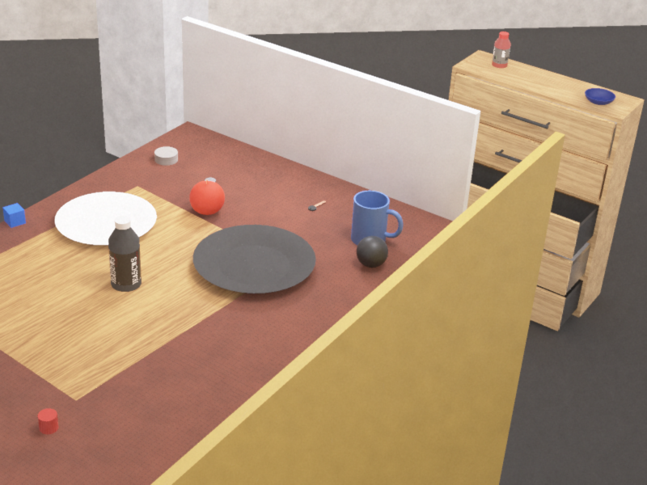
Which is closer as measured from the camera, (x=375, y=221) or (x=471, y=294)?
(x=471, y=294)

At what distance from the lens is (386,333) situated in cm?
175.3

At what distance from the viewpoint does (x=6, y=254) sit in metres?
2.21

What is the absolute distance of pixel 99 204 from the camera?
7.786 ft

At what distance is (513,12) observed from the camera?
5.83 metres

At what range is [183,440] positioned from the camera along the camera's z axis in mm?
1794

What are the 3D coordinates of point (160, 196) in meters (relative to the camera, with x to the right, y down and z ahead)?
(-0.357, -0.100, 2.427)

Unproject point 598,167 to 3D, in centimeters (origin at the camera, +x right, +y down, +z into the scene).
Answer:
(85.1, -23.2, 343.6)

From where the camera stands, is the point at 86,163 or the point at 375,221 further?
the point at 86,163

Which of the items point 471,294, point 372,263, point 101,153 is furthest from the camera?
point 101,153

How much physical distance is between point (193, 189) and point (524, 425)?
142.7 centimetres

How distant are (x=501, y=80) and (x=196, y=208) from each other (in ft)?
4.97

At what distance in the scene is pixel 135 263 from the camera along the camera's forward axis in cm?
210.3

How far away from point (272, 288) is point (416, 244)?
0.35m

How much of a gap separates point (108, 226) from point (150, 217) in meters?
0.09

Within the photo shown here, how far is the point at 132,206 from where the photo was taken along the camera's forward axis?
93.29 inches

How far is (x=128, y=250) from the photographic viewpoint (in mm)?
2078

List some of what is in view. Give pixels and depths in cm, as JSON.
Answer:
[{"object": "ball", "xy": [372, 251], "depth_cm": 219.5}, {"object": "cap", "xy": [48, 421], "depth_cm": 177.5}]
